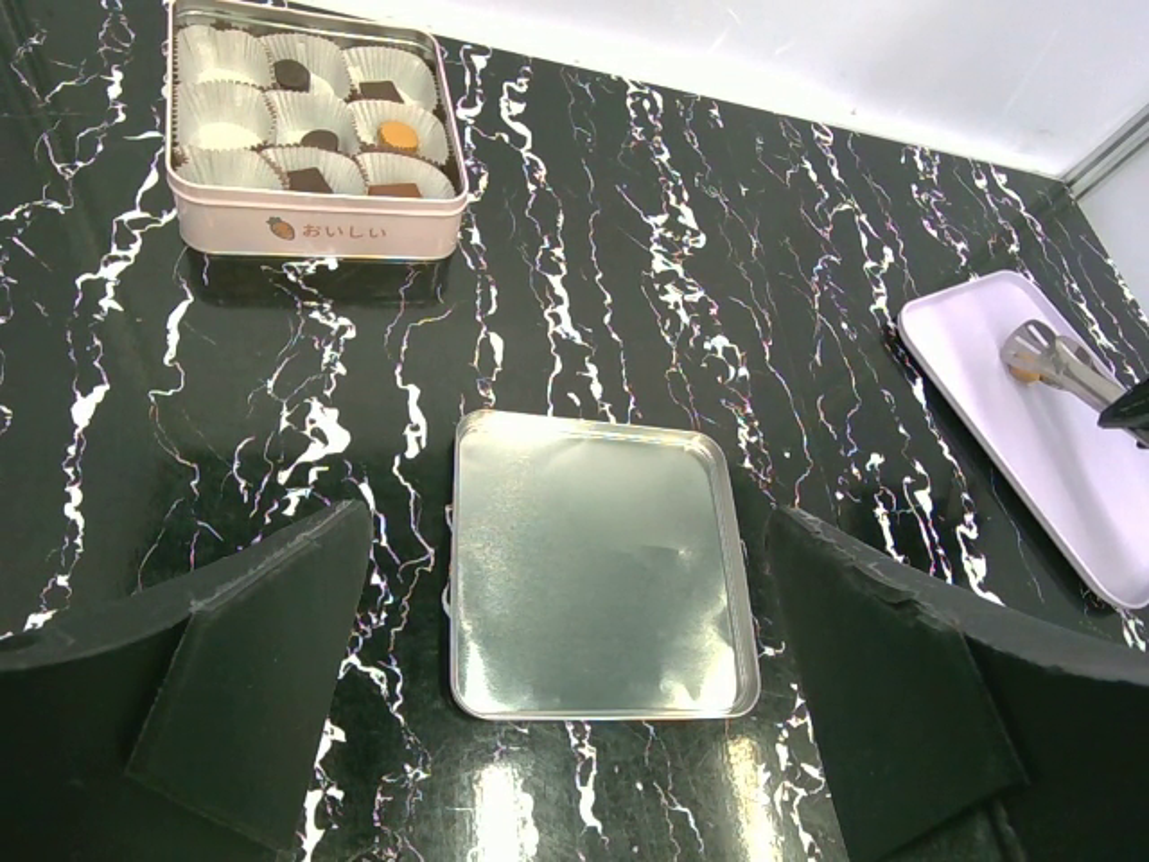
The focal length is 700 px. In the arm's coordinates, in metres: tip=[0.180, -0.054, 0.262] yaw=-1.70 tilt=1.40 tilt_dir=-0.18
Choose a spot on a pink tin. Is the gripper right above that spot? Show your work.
Pink tin: pixel (225, 219)
Spot straight below the gripper: (423, 713)
Error right in the picture ≈ -0.158 m
Error up in the picture ≈ 0.270 m
Picture right, in the arm's axes = (cos(yaw), sin(yaw)) = (cos(-1.70), sin(-1.70)) = (-0.129, -0.992)
Picture up, in the arm's axes = (-sin(yaw), cos(yaw)) = (0.992, -0.129)
Move = error right × picture right + error up × picture up = -0.158 × (-0.129, -0.992) + 0.270 × (0.992, -0.129) = (0.288, 0.122) m
Goal = tip + move = (0.180, -0.054) + (0.288, 0.122) = (0.468, 0.068) m
Distance to move = √(0.288² + 0.122²) = 0.313 m
Lined up (within 0.02 m)? 0.313 ≥ 0.02, so no
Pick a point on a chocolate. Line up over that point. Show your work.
Chocolate: pixel (316, 180)
Spot straight below the gripper: (423, 713)
Error right in the picture ≈ -0.116 m
Error up in the picture ≈ 0.331 m
Picture right, in the arm's axes = (cos(yaw), sin(yaw)) = (cos(-1.70), sin(-1.70)) = (-0.129, -0.992)
Picture up, in the arm's axes = (-sin(yaw), cos(yaw)) = (0.992, -0.129)
Move = error right × picture right + error up × picture up = -0.116 × (-0.129, -0.992) + 0.331 × (0.992, -0.129) = (0.343, 0.072) m
Goal = tip + move = (0.180, -0.054) + (0.343, 0.072) = (0.523, 0.018) m
Distance to move = √(0.343² + 0.072²) = 0.350 m
Lined up before moving (within 0.02 m)? 0.350 ≥ 0.02, so no
